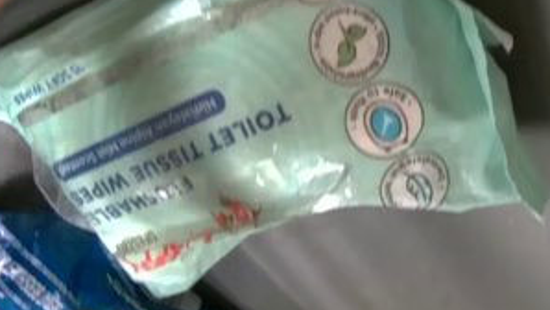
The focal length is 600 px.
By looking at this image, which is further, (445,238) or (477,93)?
(445,238)

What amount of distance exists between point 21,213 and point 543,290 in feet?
0.430

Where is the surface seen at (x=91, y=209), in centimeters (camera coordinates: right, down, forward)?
(-4.0, 1.2, 14.6)

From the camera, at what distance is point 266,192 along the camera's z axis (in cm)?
12.3

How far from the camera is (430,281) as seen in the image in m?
0.157

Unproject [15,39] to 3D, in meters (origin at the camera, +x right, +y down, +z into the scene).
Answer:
(-0.060, -0.028, 0.155)

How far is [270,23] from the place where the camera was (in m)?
0.109

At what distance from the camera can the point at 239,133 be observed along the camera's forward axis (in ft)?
0.390

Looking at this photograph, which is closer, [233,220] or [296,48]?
[296,48]

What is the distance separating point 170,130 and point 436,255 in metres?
0.075

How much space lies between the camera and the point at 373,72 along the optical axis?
10.5 cm

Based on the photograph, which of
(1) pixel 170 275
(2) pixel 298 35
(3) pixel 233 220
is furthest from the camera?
(1) pixel 170 275

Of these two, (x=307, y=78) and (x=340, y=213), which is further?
(x=340, y=213)

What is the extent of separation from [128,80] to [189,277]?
0.189 ft

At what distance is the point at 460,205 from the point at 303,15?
4.8cm

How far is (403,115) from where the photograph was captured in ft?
0.350

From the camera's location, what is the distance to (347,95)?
4.23 inches

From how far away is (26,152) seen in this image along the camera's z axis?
0.612ft

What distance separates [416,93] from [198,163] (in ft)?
0.154

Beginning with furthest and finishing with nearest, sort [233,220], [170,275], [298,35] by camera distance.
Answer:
[170,275]
[233,220]
[298,35]

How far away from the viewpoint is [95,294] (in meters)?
0.165

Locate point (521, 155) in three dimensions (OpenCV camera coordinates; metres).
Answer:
(0.050, 0.000, 0.116)
